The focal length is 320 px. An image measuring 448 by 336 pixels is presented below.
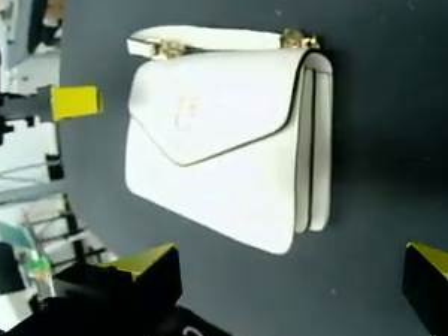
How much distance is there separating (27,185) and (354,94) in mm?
2109

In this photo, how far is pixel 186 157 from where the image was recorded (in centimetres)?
24.9

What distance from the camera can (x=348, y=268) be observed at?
23.0cm

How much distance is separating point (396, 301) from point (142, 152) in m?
0.258

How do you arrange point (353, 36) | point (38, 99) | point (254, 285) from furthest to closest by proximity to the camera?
point (254, 285), point (38, 99), point (353, 36)

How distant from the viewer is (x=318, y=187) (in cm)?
22.2

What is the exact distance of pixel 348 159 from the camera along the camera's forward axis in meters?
0.215

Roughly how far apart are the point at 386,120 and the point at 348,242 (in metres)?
0.099

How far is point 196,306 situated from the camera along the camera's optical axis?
0.401 metres

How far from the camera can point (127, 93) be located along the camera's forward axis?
0.423 meters

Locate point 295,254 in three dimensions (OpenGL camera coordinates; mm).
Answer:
(59, -77, -265)

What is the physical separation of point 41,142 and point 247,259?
287.3 centimetres

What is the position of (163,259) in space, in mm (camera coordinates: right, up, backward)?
(-22, -32, -106)

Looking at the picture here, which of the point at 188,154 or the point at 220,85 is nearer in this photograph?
the point at 220,85

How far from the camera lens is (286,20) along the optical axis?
23.1cm

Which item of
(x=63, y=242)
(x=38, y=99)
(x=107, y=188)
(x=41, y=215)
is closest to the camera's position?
(x=38, y=99)

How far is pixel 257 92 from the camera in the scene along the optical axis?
0.638 feet

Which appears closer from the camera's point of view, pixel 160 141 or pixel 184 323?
pixel 160 141

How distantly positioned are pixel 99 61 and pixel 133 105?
0.250 meters

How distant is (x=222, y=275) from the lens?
344mm

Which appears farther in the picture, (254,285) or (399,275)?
(254,285)

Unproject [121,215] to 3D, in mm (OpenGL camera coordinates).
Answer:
(-170, -80, -502)

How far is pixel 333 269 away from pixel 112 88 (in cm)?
39.5
